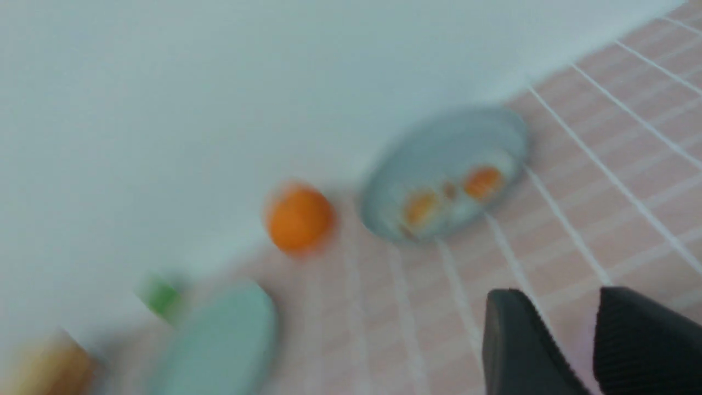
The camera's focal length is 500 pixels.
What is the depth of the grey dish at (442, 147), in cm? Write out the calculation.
True span: about 18.3 cm
Edge pixels: (373, 233), (516, 114)
Apparent span = sqrt((516 - 373)^2 + (233 - 114)^2) = 186 px
Depth = focal length * true span / apparent span = 500 * 18.3 / 186 = 49.2 cm
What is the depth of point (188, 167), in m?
0.592
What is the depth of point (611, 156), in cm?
39.1
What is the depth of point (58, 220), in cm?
62.9
